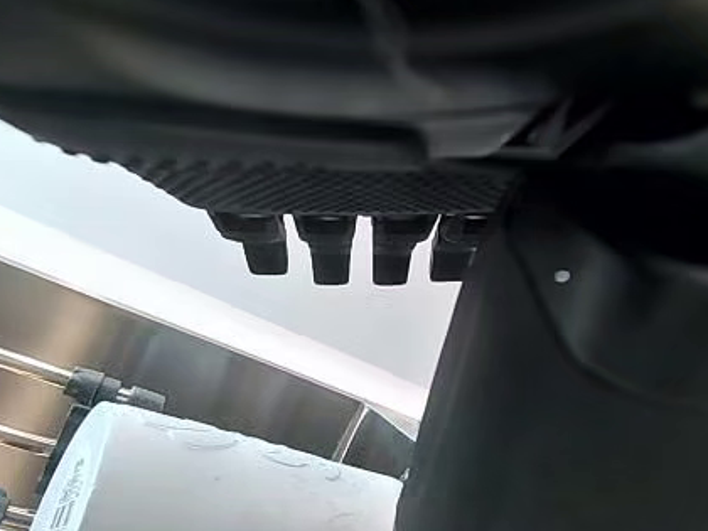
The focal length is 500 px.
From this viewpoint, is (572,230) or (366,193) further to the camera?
(366,193)

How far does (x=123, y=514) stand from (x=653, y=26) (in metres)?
0.133

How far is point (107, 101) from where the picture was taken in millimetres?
52

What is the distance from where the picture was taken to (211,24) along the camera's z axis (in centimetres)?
4.5

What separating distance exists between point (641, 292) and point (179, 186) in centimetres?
6.2

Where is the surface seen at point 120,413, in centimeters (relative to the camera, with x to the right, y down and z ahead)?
(-6.4, 4.1, 13.5)

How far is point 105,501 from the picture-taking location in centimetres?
11.6

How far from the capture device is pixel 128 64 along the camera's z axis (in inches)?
1.89

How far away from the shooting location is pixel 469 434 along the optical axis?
0.060 meters

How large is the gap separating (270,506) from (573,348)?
0.109 metres

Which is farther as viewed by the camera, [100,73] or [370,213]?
[370,213]

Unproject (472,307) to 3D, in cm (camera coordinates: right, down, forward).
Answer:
(1.6, 0.6, 6.7)

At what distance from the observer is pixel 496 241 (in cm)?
6.3

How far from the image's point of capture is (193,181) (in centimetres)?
7.5

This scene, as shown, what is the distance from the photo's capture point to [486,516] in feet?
0.187

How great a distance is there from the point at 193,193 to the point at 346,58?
42 mm

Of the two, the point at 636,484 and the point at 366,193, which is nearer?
the point at 636,484

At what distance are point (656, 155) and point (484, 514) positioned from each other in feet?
0.141

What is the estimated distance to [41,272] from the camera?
31.3cm

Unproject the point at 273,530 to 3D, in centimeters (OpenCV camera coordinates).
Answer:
(-2.2, 7.2, 12.8)
